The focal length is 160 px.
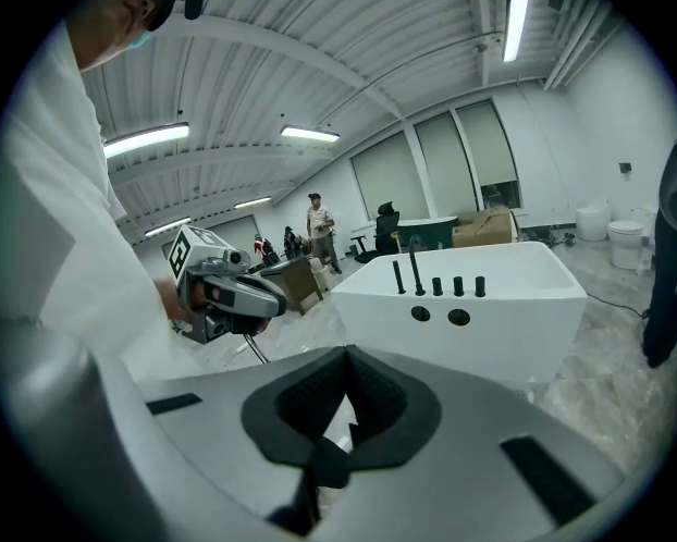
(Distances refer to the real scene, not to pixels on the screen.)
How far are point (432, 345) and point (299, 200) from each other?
540.4 cm

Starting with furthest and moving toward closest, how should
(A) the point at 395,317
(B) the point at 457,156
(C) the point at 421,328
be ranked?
(B) the point at 457,156, (A) the point at 395,317, (C) the point at 421,328

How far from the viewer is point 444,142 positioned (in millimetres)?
2295

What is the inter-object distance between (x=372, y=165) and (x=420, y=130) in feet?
4.315

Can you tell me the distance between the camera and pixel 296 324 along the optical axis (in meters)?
2.077

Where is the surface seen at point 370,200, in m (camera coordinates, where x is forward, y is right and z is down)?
(3.811, 0.782, -1.727)

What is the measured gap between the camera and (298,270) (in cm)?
230.3

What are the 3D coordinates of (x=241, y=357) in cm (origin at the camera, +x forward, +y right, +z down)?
(171.8, -118.2, 104.7)

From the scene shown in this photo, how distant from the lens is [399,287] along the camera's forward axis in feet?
2.823

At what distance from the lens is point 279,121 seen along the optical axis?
1917 mm

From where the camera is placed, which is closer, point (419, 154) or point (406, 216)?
point (419, 154)

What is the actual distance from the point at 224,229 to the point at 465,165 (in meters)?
6.804

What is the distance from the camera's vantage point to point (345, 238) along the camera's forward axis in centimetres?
459.9

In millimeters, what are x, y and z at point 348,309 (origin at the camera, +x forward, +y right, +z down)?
(1205, 76, 288)

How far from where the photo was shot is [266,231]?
572.0 cm

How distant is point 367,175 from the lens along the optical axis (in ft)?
11.765

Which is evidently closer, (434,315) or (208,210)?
(434,315)

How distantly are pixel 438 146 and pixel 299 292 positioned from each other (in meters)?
3.668

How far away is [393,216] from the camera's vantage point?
224.1 centimetres

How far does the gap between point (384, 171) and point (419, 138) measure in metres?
1.027

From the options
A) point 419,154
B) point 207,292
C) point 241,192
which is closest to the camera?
point 207,292

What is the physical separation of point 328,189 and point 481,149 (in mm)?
3704

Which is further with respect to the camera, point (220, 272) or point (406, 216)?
point (406, 216)
